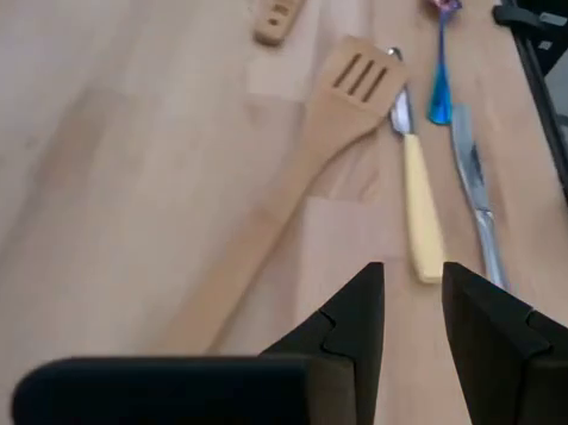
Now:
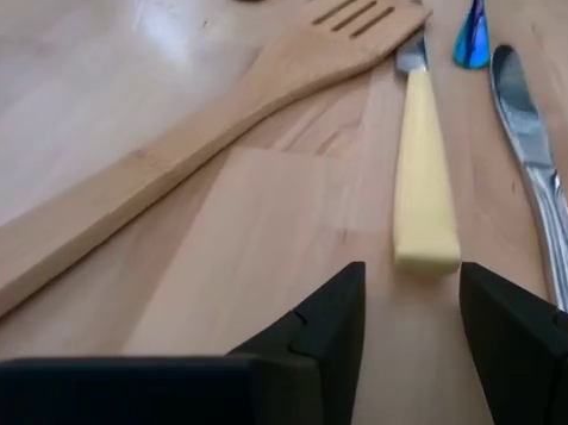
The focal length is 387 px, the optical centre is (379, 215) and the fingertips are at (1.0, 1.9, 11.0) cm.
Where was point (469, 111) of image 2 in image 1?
[441, 163]
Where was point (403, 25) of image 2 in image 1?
[394, 88]
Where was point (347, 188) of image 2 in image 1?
[380, 226]
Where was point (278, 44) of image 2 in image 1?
[315, 108]
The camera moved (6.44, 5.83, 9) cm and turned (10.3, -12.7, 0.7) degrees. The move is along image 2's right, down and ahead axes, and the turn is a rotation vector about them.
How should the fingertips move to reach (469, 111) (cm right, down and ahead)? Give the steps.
Same point in image 1: (441, 163)
Lens distortion: small
Corrected for the turn = (441, 163) rotated by (-10.3, 12.7, -0.7) degrees = (533, 231)
Shift in y = 231 − 111 = 120 px
Pixels from centre = 231 − 215 = 16 px
Depth = (focal length × move down − pixels from centre × move ahead) / shift = (387 × 5.83 − 16 × 9) / 120 = (2256.21 − 144) / 120 = 2112.21 / 120 = 17.6 cm
Right of the camera = (x − centre x) × depth / focal length = (469 − 379) × 17.6 / 387 = 4.1 cm
Down from the camera = (y − centre y) × depth / focal length = (111 − 215) × 17.6 / 387 = -4.7 cm
From the fingertips = (right, down, depth) − fingertips = (4.1, -4.7, 17.6) − (1.0, 1.9, 11.0) = (3.1, -6.6, 6.6) cm
Between the fingers? no
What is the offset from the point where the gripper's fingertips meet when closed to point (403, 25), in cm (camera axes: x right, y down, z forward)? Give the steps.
Same point in image 1: (394, 88)
Lens distortion: small
Corrected for the turn = (394, 88) rotated by (-10.3, 12.7, -0.7) degrees = (479, 158)
Shift in y = 158 − 25 = 133 px
Pixels from centre = 158 − 215 = -57 px
Depth = (focal length × move down − pixels from centre × move ahead) / shift = (387 × 5.83 − (-57) × 9) / 133 = (2256.21 − (-513)) / 133 = 2769.21 / 133 = 20.8 cm
Right of the camera = (x − centre x) × depth / focal length = (403 − 379) × 20.8 / 387 = 1.3 cm
Down from the camera = (y − centre y) × depth / focal length = (25 − 215) × 20.8 / 387 = -10.2 cm
From the fingertips = (right, down, depth) − fingertips = (1.3, -10.2, 20.8) − (1.0, 1.9, 11.0) = (0.3, -12.1, 9.8) cm
Between the fingers? no
